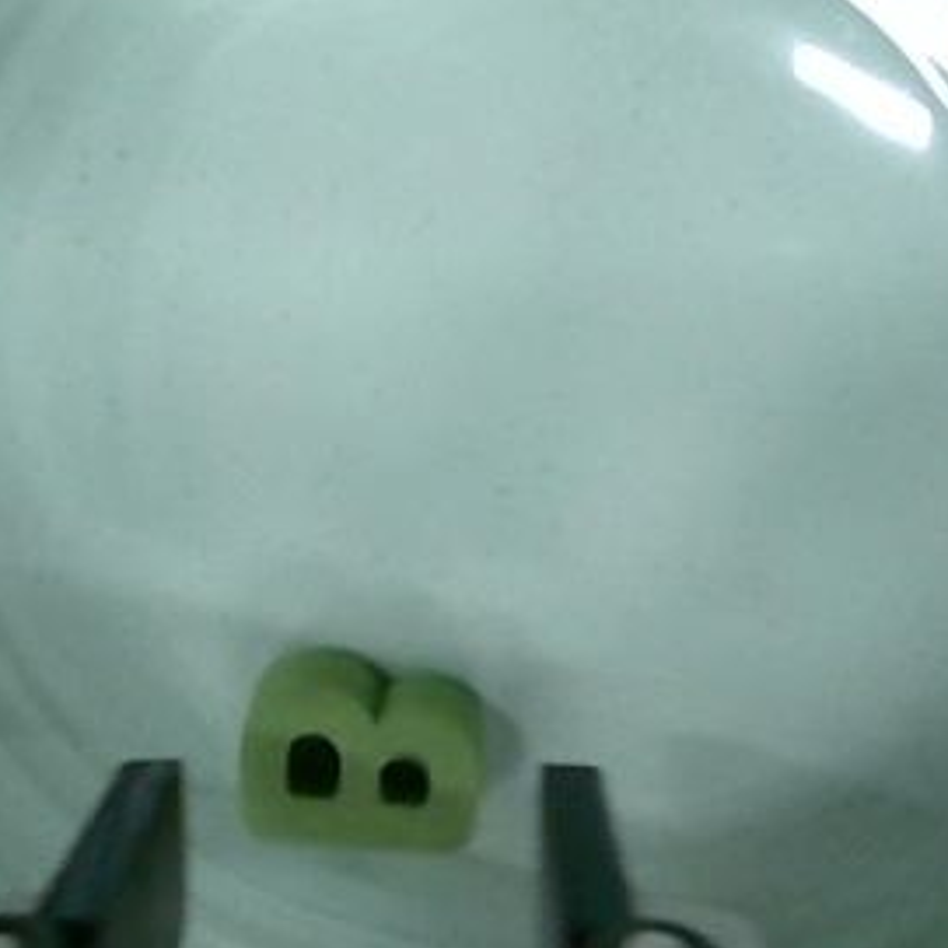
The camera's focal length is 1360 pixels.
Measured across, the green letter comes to 3.1cm.
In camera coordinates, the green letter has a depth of 17.1cm.
